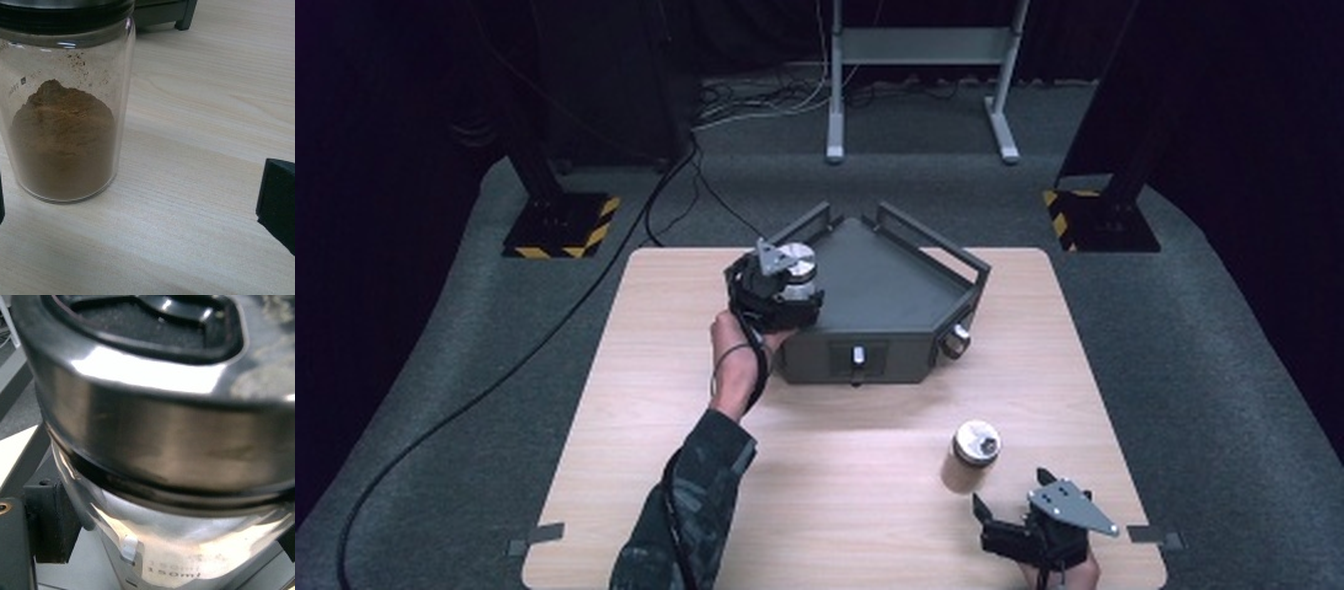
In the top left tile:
**Estimate the distance that separates the surface at 133,135 and the surface at 208,75.
a: 145 mm b: 81 mm c: 26 mm d: 46 mm**
a: 145 mm

**how far is it the surface at 192,103 to the powder jar at 58,123
a: 373 mm b: 181 mm**
b: 181 mm

**the depth at the powder jar at 58,123?
a: 408 mm b: 230 mm c: 73 mm d: 129 mm**
d: 129 mm

